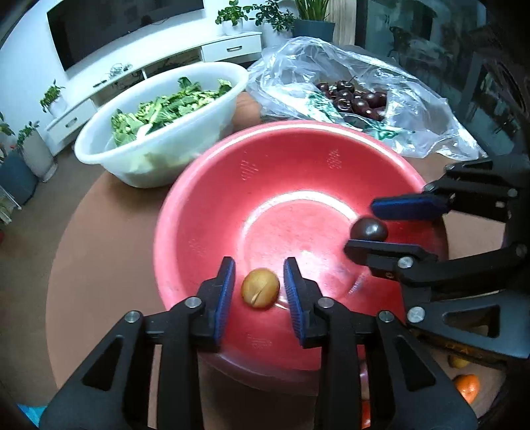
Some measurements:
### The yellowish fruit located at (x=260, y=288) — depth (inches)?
About 5.3 in

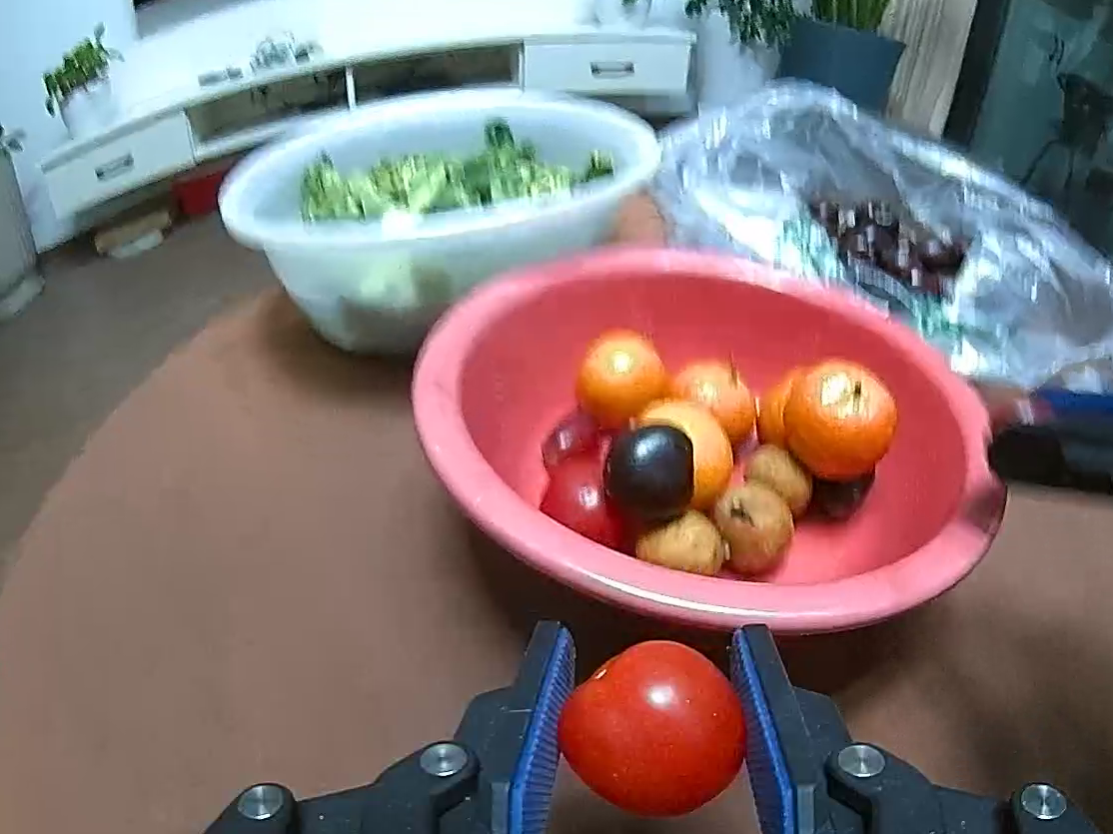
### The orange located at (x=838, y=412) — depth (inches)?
About 8.0 in

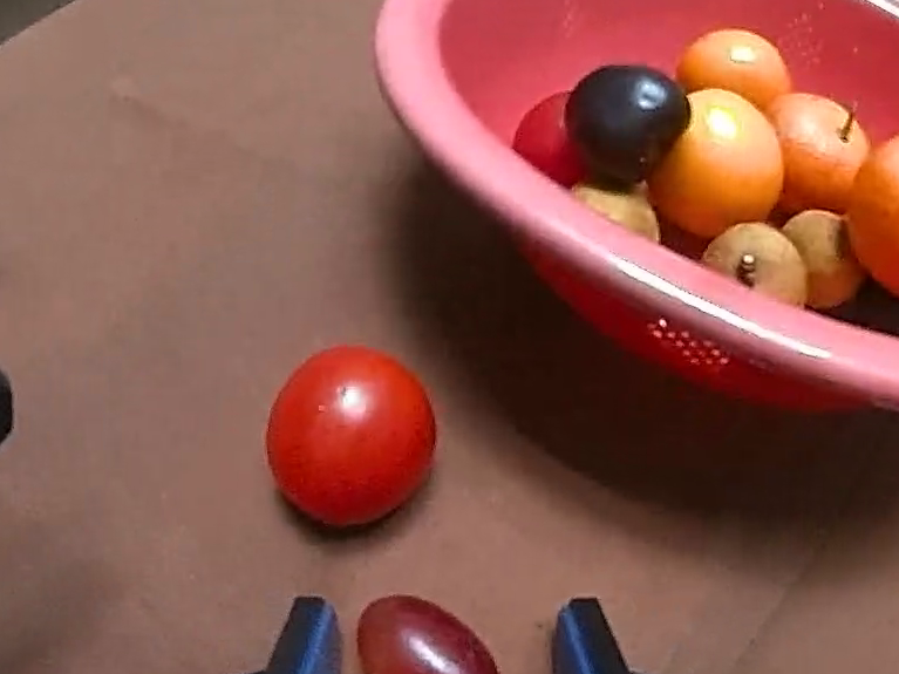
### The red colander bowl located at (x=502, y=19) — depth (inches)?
About 6.7 in

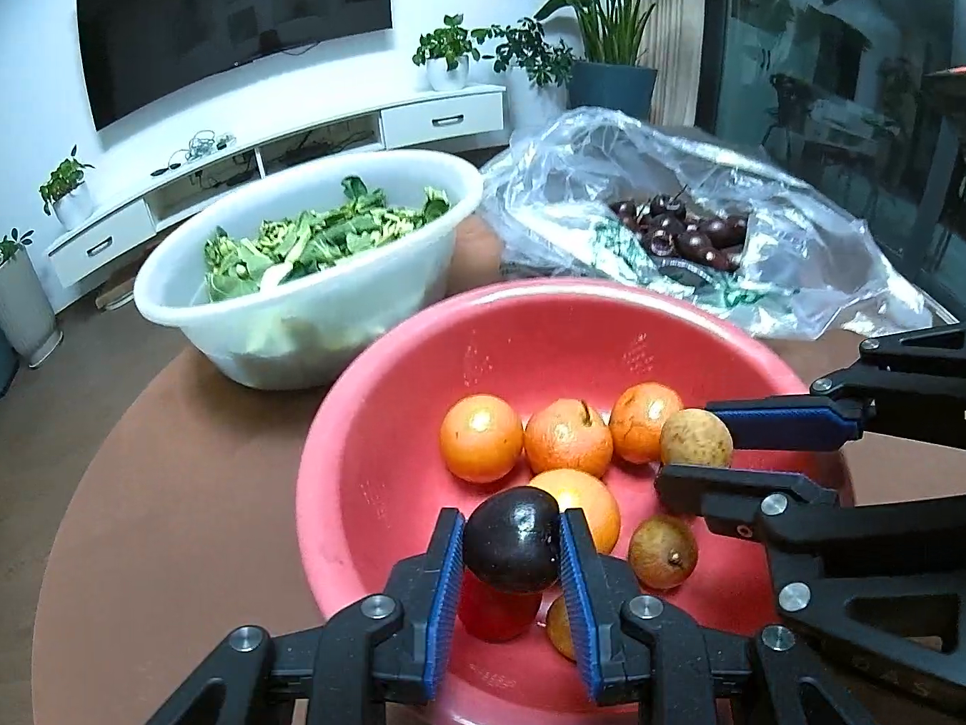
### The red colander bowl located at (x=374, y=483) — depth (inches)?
About 6.4 in

